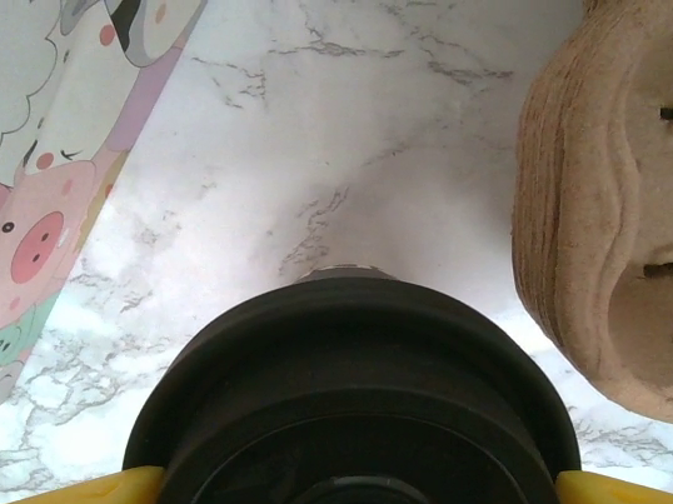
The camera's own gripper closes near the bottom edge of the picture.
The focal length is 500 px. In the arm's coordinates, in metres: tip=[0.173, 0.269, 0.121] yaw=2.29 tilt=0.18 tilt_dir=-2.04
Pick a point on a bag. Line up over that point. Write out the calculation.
Bag: pixel (35, 163)
Where the gripper would land: (362, 491)
Gap right in the image ≈ -0.094 m
Gap up in the image ≈ 0.060 m
Image right, in the arm's axes = (cos(yaw), sin(yaw)) = (cos(2.29), sin(2.29)) = (-0.659, 0.752)
Image up, in the arm's axes = (-sin(yaw), cos(yaw)) = (-0.752, -0.659)
Move = gap right · image right + gap up · image up = -0.094 · (-0.659, 0.752) + 0.060 · (-0.752, -0.659) = (0.017, -0.110) m
New position = tip + move = (0.173, 0.269) + (0.017, -0.110) = (0.190, 0.159) m
Distance to move = √(0.017² + (-0.110)²) = 0.111 m
Already lined up (within 0.02 m)? 0.111 ≥ 0.02, so no
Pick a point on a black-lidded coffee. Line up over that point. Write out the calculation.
Black-lidded coffee: pixel (358, 375)
Where the gripper would land: (362, 491)
Gap right in the image ≈ 0.000 m
Gap up in the image ≈ 0.027 m
Image right, in the arm's axes = (cos(yaw), sin(yaw)) = (cos(2.29), sin(2.29)) = (-0.659, 0.752)
Image up, in the arm's axes = (-sin(yaw), cos(yaw)) = (-0.752, -0.659)
Move = gap right · image right + gap up · image up = 0.000 · (-0.659, 0.752) + 0.027 · (-0.752, -0.659) = (-0.020, -0.018) m
New position = tip + move = (0.173, 0.269) + (-0.020, -0.018) = (0.153, 0.251) m
Distance to move = √((-0.020)² + (-0.018)²) = 0.027 m
Already lined up (within 0.02 m)? 0.027 ≥ 0.02, so no
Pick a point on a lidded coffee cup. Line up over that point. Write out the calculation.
Lidded coffee cup: pixel (360, 425)
Where the gripper would land: (362, 491)
Gap right in the image ≈ 0.000 m
Gap up in the image ≈ 0.018 m
Image right, in the arm's axes = (cos(yaw), sin(yaw)) = (cos(2.29), sin(2.29)) = (-0.659, 0.752)
Image up, in the arm's axes = (-sin(yaw), cos(yaw)) = (-0.752, -0.659)
Move = gap right · image right + gap up · image up = 0.000 · (-0.659, 0.752) + 0.018 · (-0.752, -0.659) = (-0.014, -0.012) m
New position = tip + move = (0.173, 0.269) + (-0.014, -0.012) = (0.159, 0.257) m
Distance to move = √((-0.014)² + (-0.012)²) = 0.018 m
Already lined up (within 0.02 m)? 0.018 < 0.02, so yes
